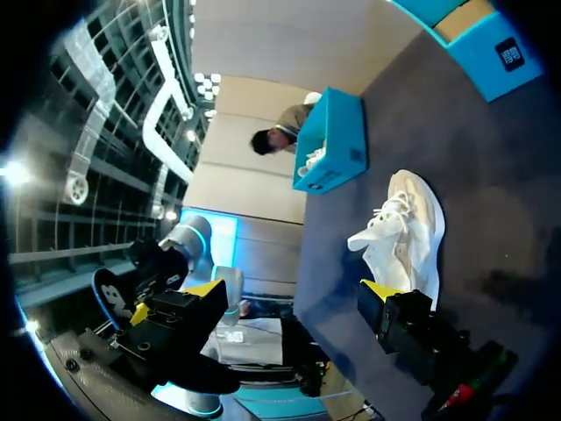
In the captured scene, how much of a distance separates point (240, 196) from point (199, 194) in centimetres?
51.1

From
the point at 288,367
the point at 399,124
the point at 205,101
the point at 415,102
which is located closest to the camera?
the point at 415,102

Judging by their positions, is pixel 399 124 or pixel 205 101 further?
pixel 205 101

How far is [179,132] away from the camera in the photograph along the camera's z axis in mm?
5208

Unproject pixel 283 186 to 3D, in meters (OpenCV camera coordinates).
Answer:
(-0.121, -0.381, 2.370)

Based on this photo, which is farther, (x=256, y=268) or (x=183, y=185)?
(x=183, y=185)

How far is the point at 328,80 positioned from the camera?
3.930 ft

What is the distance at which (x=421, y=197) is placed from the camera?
260 millimetres

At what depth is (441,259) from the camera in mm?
239

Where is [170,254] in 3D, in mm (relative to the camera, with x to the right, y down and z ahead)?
(-227, 72, 283)

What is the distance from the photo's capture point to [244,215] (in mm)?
2090

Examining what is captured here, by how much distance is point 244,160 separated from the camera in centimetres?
231.1

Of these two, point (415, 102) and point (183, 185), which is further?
point (183, 185)

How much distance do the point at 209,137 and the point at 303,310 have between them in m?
2.427

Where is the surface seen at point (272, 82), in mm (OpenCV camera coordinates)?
(-251, -1610, 1807)

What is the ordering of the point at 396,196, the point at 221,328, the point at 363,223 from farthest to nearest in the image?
1. the point at 221,328
2. the point at 363,223
3. the point at 396,196

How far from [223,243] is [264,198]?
75.7 cm

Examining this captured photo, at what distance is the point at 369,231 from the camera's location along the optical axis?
240 mm

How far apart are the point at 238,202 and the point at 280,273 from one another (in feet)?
3.291

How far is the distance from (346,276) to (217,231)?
5.262ft

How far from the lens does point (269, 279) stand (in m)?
2.177

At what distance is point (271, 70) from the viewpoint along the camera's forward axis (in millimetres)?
1176

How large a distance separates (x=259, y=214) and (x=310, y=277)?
143.9 centimetres
